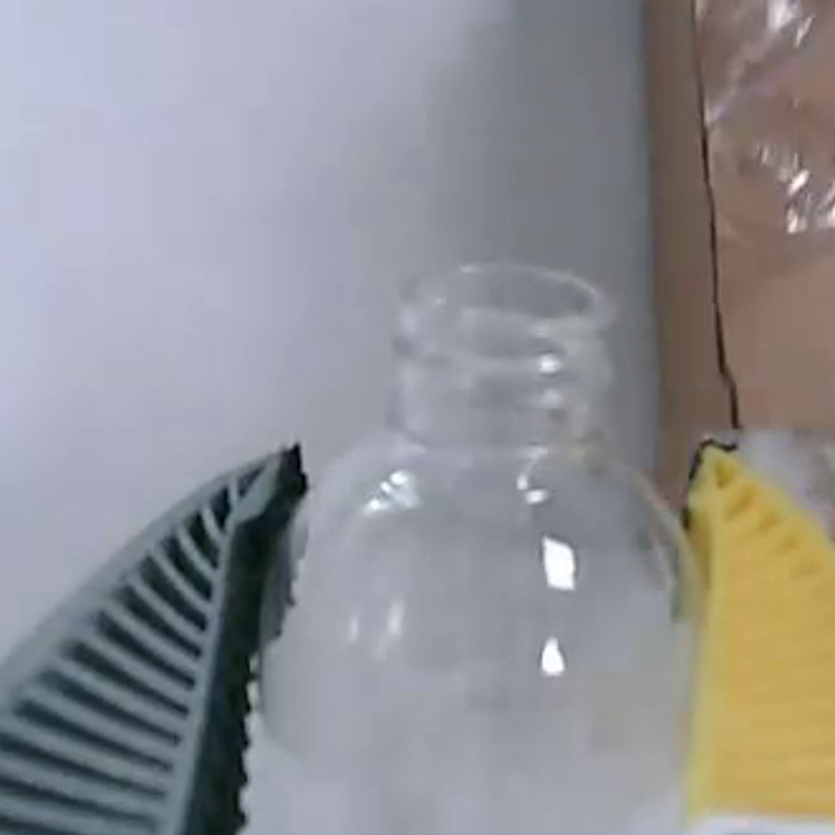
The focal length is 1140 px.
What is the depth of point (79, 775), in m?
0.083
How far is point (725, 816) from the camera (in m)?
0.080
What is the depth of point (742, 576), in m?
0.108
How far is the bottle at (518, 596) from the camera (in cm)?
11.3
